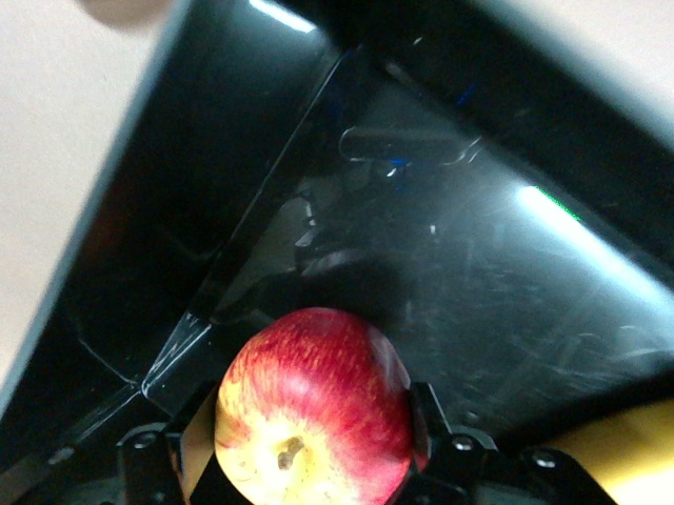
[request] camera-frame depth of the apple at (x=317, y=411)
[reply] About 13.0 cm from the camera.
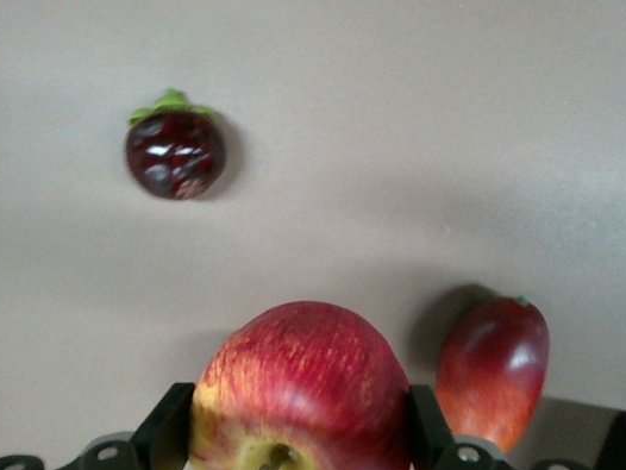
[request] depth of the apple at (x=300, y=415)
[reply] About 12.0 cm from the camera.
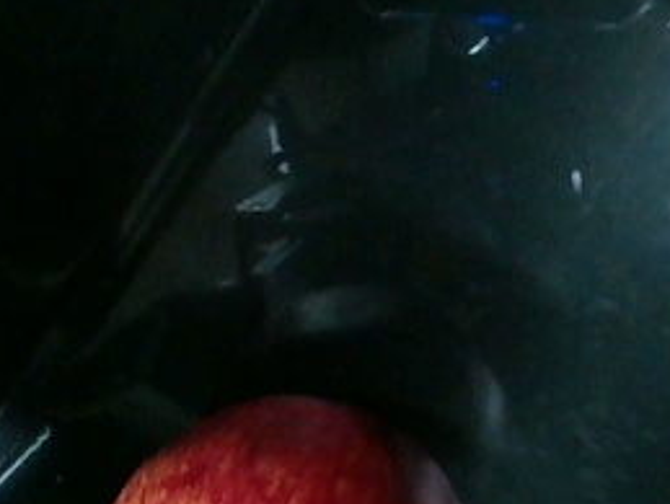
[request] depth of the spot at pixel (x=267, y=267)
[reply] About 20.5 cm from the camera.
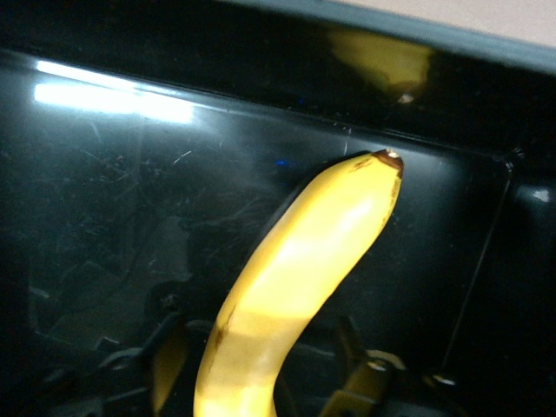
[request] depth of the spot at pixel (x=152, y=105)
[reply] About 15.9 cm from the camera.
